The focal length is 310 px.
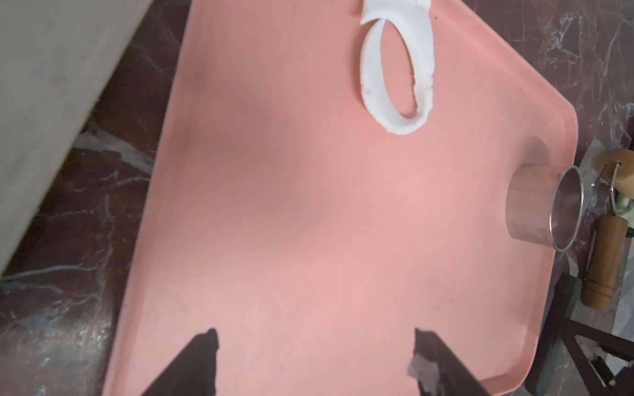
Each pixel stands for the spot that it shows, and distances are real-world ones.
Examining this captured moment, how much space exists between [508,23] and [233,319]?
29.3 cm

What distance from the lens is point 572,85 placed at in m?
0.330

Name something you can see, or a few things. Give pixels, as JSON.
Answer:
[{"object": "clear ring cutter", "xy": [543, 205]}]

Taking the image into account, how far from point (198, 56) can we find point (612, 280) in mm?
531

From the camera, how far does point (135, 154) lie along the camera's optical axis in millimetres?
121

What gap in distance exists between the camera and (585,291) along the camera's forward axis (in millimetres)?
413

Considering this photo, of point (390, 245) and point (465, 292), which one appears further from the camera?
point (465, 292)

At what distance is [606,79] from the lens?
379mm

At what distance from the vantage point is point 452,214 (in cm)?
23.8

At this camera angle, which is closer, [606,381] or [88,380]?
[88,380]

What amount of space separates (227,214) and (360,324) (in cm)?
11.3

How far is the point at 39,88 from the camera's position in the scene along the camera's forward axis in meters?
0.100

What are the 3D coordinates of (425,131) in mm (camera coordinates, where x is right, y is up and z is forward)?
(74, 43, 209)

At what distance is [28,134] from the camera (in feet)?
0.330

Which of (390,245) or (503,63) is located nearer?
(390,245)

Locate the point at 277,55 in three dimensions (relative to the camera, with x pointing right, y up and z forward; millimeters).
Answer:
(-19, 64, 144)

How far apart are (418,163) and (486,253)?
4.72 inches

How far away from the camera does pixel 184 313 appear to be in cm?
14.0
